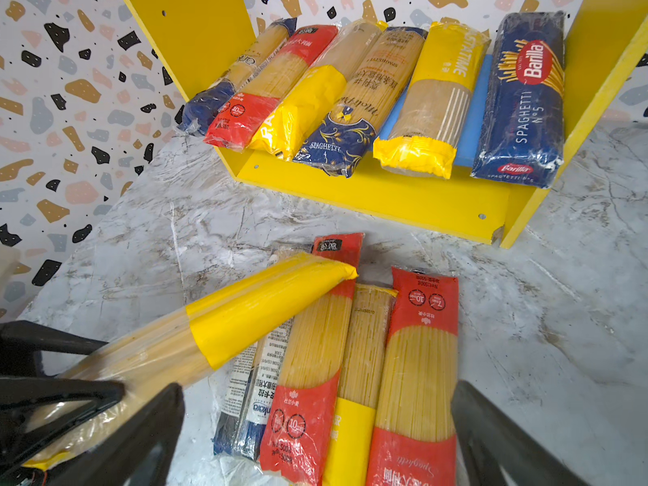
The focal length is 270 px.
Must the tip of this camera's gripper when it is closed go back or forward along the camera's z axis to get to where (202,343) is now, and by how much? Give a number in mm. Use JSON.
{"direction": "forward", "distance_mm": 124}

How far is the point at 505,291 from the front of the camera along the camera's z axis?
0.37 meters

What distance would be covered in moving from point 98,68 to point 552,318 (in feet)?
3.08

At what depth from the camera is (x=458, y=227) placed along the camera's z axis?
1.355 feet

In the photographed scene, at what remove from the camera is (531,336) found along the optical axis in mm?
335

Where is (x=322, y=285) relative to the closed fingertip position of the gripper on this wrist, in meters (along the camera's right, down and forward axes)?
(0.001, -0.011, 0.173)

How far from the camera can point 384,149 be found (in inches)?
11.86

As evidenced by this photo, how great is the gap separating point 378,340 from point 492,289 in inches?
6.73

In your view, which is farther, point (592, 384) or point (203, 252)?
point (203, 252)

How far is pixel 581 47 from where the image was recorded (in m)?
0.28

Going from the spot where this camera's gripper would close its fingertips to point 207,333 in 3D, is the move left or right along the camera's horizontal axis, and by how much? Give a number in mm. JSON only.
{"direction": "left", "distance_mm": 92}

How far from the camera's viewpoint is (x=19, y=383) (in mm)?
166

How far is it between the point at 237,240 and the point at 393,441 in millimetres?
368

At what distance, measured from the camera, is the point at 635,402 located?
28.9 centimetres

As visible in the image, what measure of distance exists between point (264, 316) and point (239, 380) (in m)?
0.16

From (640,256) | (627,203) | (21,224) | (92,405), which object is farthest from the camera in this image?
(21,224)

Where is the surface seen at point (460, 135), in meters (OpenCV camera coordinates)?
(0.146, -0.108, 0.295)

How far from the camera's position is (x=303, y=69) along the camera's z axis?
0.42 metres

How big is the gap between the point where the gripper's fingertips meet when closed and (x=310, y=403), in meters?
0.23

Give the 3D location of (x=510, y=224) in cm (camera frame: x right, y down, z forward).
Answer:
(25.0, -2.3, 37.1)

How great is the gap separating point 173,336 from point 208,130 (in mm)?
285

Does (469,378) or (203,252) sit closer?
(469,378)

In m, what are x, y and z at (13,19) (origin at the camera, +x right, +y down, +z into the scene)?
(-0.553, -0.374, 0.470)

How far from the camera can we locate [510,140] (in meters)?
0.25

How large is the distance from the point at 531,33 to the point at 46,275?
945 mm

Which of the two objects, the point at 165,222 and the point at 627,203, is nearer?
the point at 627,203

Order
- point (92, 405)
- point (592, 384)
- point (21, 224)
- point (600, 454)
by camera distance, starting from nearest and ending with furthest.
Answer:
1. point (92, 405)
2. point (600, 454)
3. point (592, 384)
4. point (21, 224)
